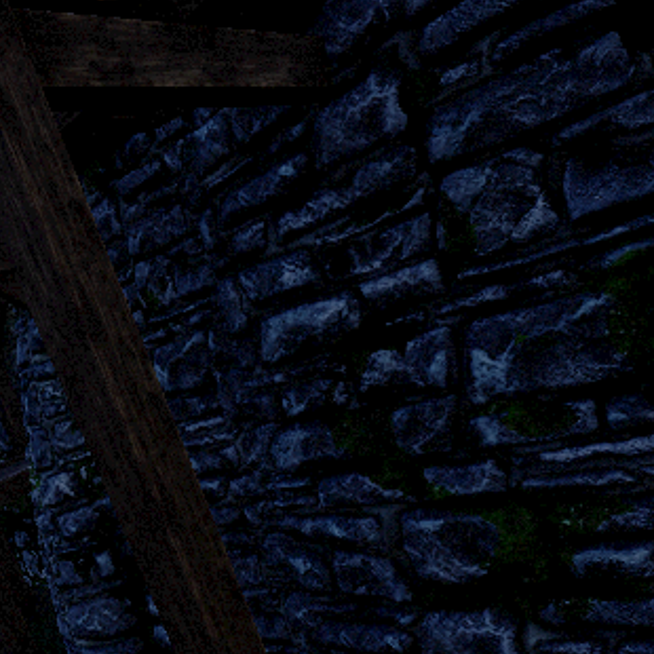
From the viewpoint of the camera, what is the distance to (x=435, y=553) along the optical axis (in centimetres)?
429

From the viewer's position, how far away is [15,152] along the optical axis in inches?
109

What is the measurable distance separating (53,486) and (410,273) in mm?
4698

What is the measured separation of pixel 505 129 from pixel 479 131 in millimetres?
146

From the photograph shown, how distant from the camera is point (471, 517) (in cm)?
415

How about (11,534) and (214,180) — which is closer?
(214,180)

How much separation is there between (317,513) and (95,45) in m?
3.41

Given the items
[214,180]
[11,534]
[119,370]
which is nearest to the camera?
[119,370]

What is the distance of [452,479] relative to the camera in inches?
168

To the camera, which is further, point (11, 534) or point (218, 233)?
point (11, 534)

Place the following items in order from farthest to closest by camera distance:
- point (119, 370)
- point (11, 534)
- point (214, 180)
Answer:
point (11, 534) > point (214, 180) > point (119, 370)

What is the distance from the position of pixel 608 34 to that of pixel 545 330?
4.90 feet

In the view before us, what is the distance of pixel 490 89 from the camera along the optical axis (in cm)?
397

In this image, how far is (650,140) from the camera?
138 inches

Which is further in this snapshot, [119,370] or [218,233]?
[218,233]

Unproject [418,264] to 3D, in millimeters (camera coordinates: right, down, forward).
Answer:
(579, -361, 4353)

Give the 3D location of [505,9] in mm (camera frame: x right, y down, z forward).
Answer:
(952, -1654, 3870)

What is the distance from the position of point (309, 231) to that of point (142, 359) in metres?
2.23

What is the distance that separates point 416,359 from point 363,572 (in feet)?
5.44

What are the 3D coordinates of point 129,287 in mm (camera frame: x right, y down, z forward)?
(-1832, -317, 6382)

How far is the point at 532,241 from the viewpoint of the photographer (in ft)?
12.9

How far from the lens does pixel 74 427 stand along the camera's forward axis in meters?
6.91

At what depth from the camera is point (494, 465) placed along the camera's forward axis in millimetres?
4102
